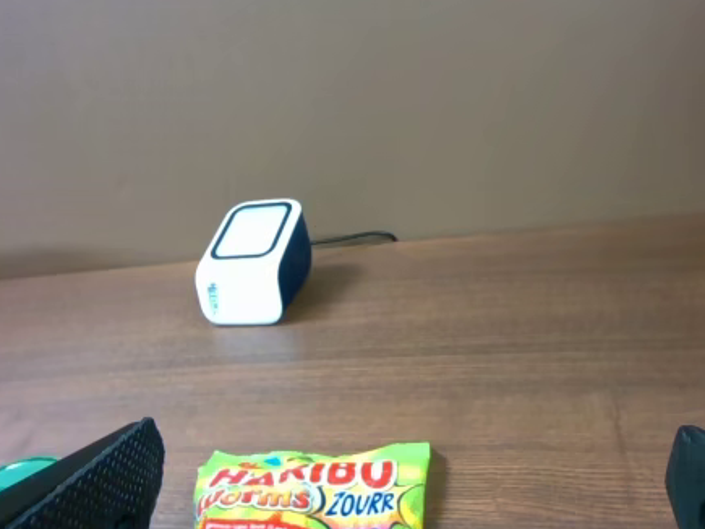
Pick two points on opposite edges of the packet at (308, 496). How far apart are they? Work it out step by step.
Actual size ≈ 12.6 cm
Endpoints: (195, 496), (423, 496)
Size in pixels = 423 − 195 = 228 px
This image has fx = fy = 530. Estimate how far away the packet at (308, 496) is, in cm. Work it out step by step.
Distance from the camera = focal length × actual size / size in pixels = 530 × 12.6 / 228 = 29.3 cm
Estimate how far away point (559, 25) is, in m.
0.517
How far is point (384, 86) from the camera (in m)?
0.565
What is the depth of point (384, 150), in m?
0.599
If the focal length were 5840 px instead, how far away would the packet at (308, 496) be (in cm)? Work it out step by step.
Distance from the camera = focal length × actual size / size in pixels = 5840 × 12.6 / 228 = 322.7 cm
